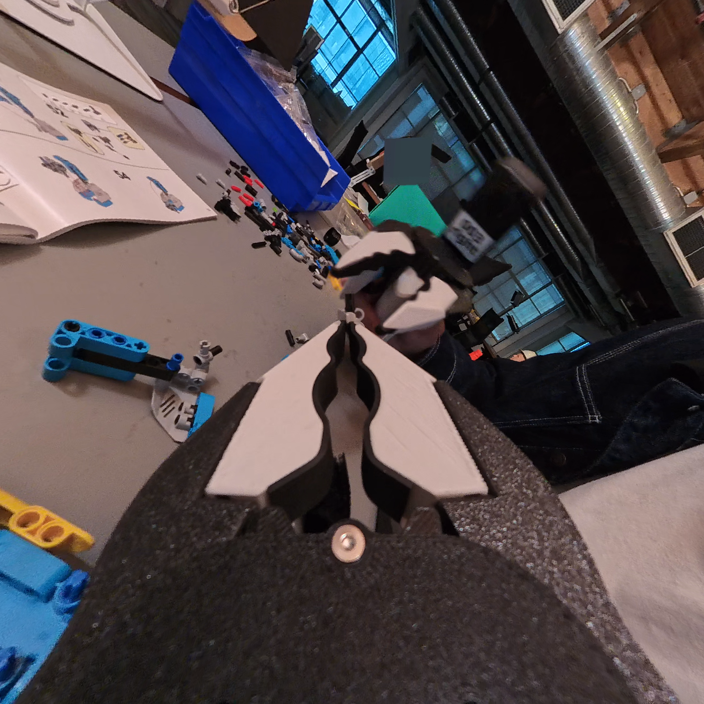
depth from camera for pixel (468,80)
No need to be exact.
454 centimetres
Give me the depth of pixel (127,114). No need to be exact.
30 centimetres
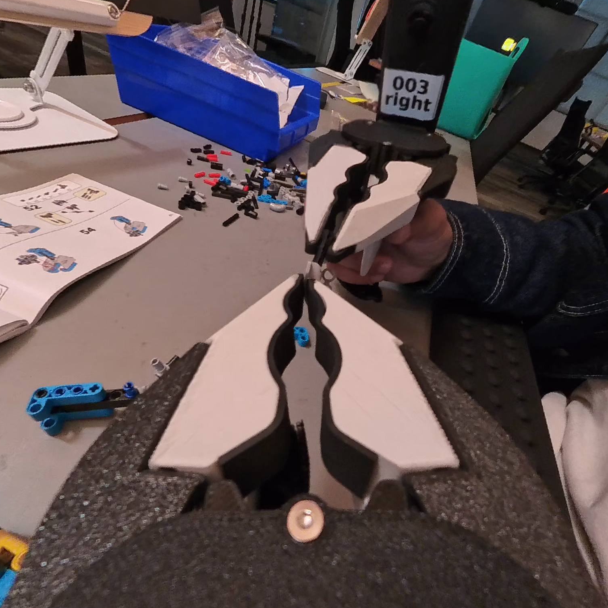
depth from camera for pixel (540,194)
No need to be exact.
389 centimetres
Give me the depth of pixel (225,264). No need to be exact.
32 centimetres
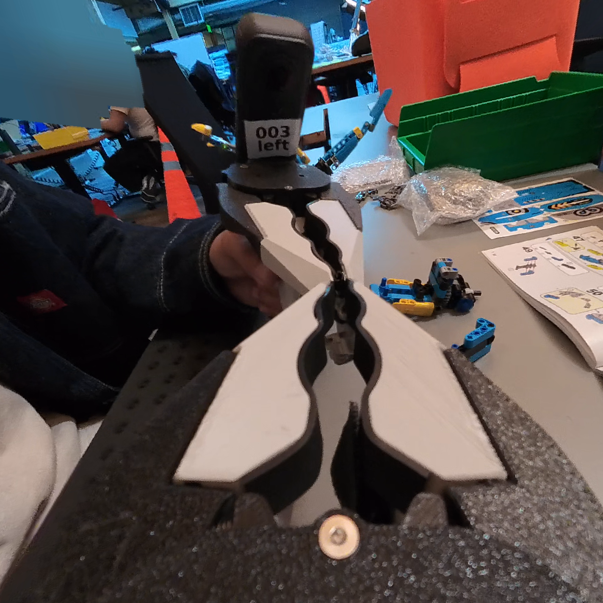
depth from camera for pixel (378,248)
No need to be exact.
44 centimetres
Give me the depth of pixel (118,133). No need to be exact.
320 centimetres
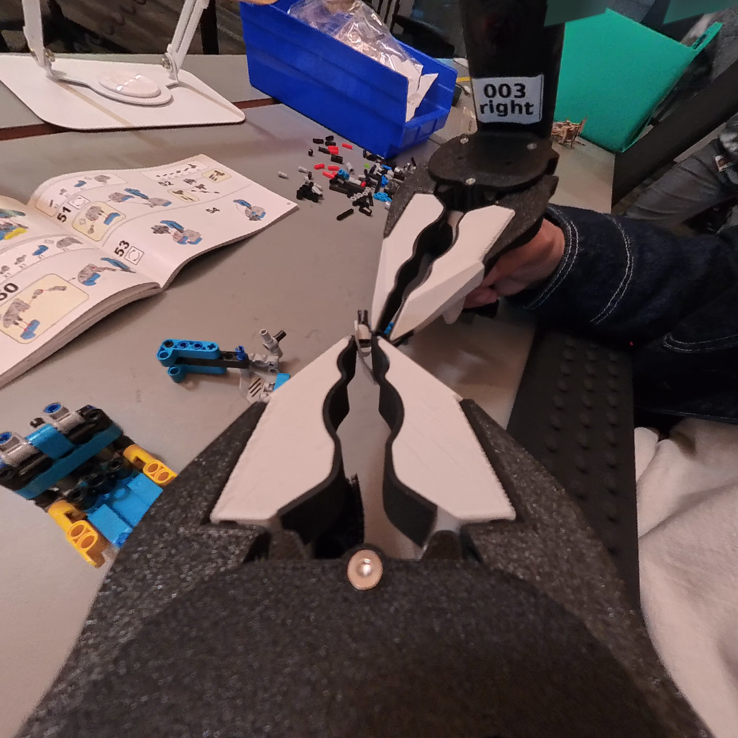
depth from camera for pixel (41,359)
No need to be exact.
18 centimetres
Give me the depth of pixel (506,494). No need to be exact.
7 centimetres
